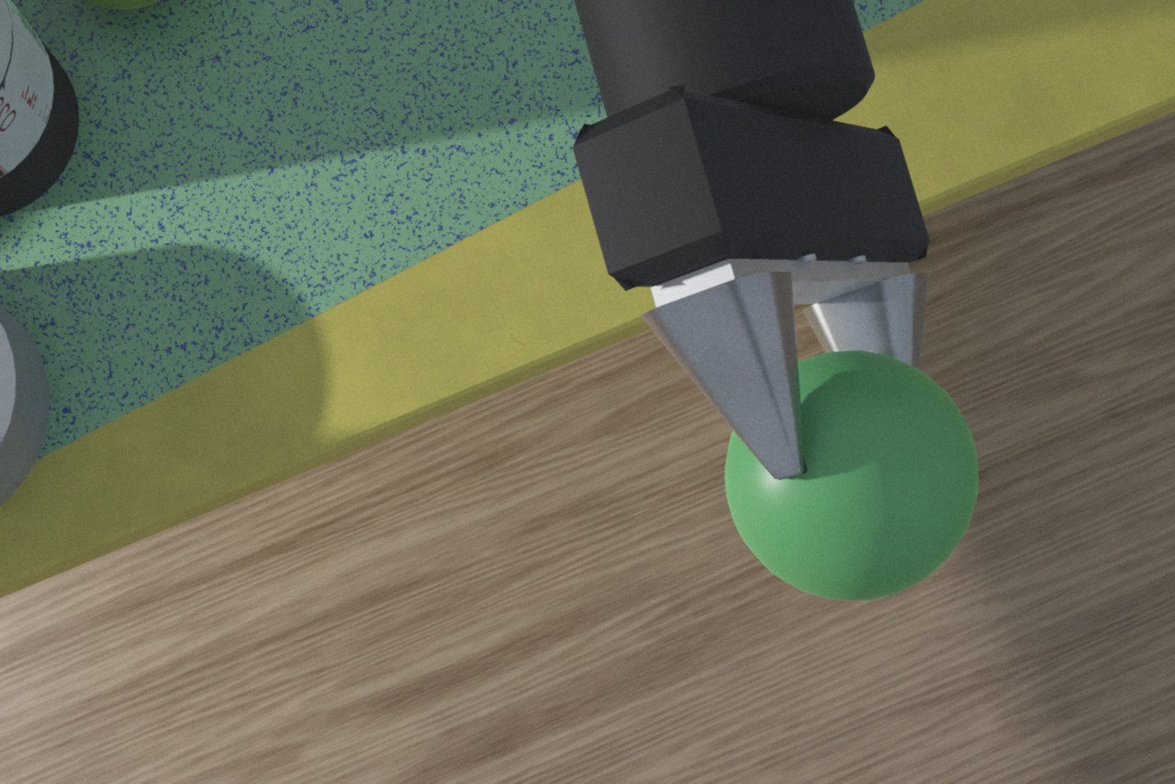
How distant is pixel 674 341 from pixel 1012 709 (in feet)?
3.390

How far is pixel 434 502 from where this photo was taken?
138.8cm

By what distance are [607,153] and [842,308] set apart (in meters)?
0.113

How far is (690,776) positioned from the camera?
1356 mm

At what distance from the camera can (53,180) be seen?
751 millimetres

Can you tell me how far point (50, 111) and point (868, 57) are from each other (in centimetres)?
39.5

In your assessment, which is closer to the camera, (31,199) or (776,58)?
(776,58)

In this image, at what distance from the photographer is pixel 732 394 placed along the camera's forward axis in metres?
0.423

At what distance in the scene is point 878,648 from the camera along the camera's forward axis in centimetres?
137.5

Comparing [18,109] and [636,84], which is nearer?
[636,84]

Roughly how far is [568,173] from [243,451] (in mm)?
185

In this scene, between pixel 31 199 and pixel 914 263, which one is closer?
pixel 31 199

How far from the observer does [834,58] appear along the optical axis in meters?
0.443

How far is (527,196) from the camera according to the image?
75.7cm

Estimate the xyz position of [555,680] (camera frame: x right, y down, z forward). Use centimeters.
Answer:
(-2.5, 22.8, 136.6)

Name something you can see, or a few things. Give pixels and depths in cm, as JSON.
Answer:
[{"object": "ball", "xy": [861, 481], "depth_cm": 42.8}]

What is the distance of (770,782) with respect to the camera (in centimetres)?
135.6

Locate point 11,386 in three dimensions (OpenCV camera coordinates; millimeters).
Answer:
(-230, -2, 690)
